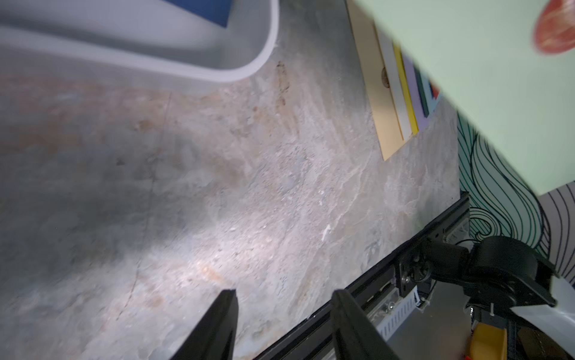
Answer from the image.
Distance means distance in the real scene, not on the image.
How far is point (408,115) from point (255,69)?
33.3 centimeters
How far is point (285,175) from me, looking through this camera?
21.8 centimeters
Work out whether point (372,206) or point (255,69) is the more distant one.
Point (372,206)
